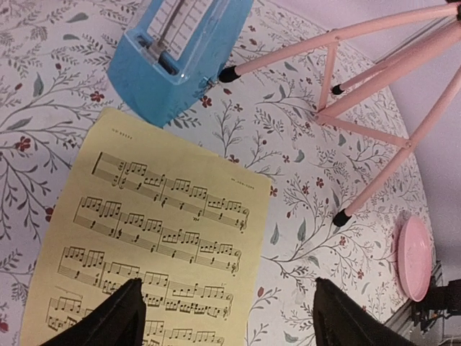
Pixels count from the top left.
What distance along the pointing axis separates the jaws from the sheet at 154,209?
4.7 inches

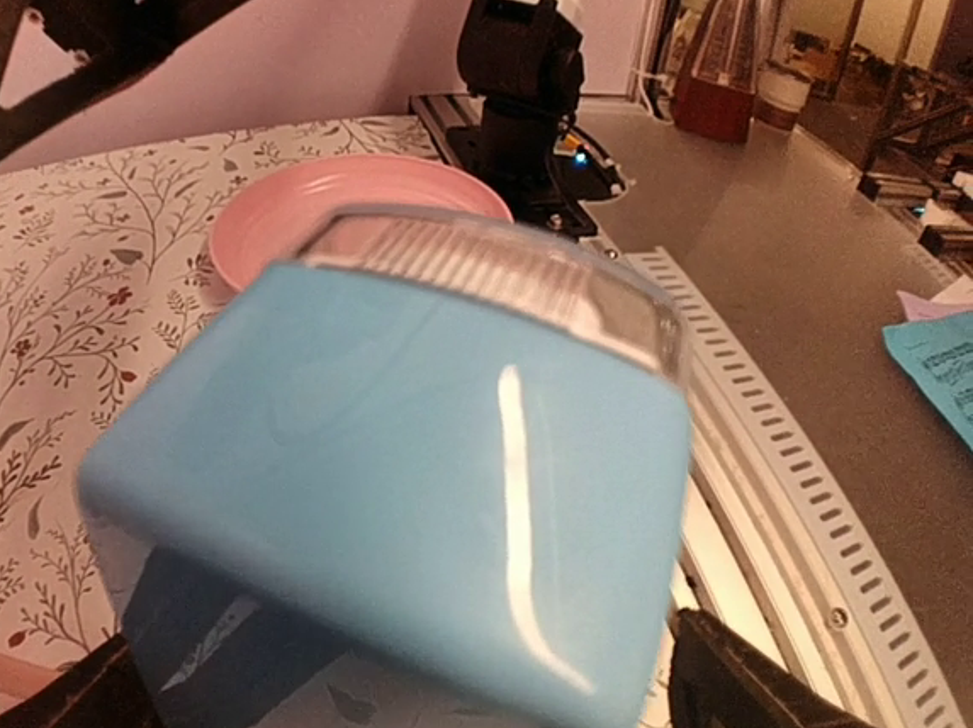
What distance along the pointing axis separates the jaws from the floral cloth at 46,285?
11.1 inches

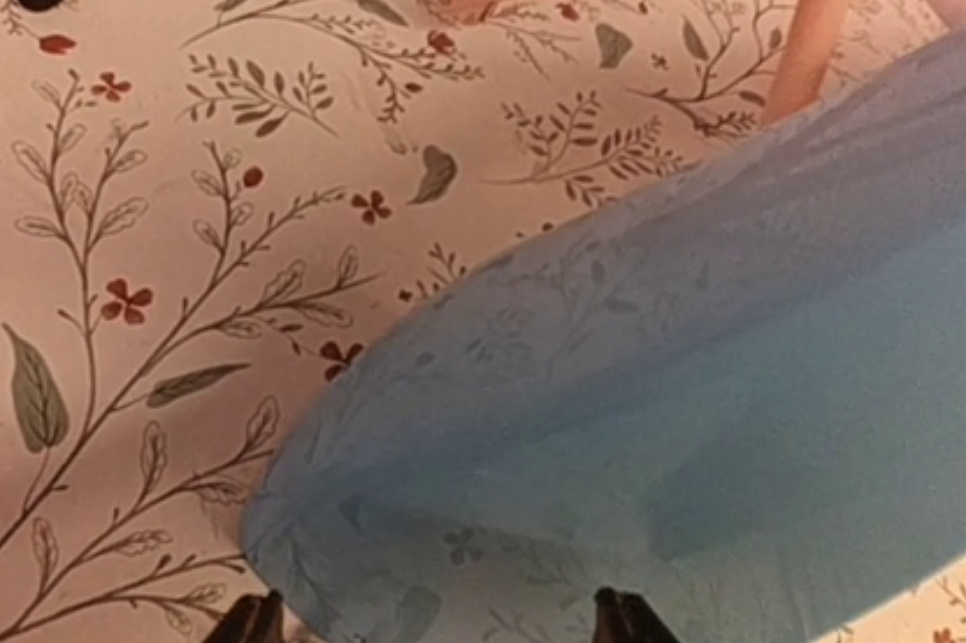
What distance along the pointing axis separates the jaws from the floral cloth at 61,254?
4.6 inches

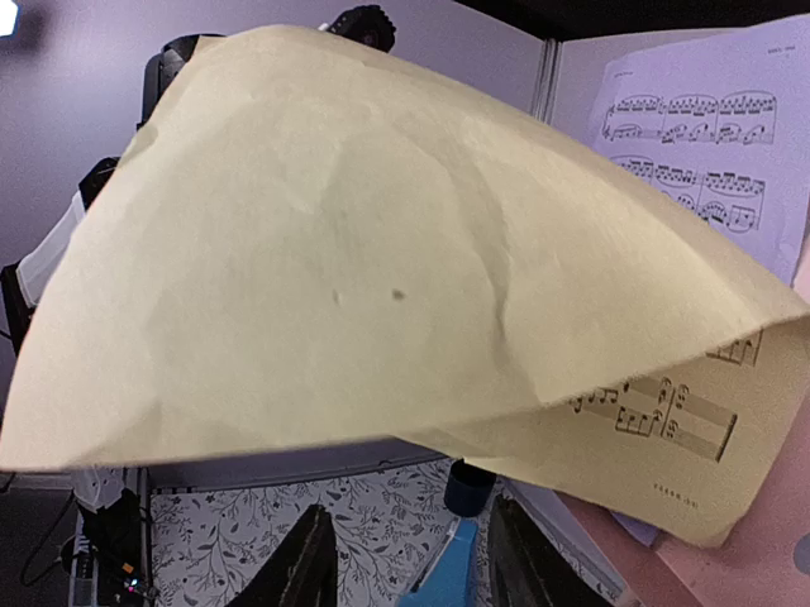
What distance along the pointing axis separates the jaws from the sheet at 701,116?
6.7 inches

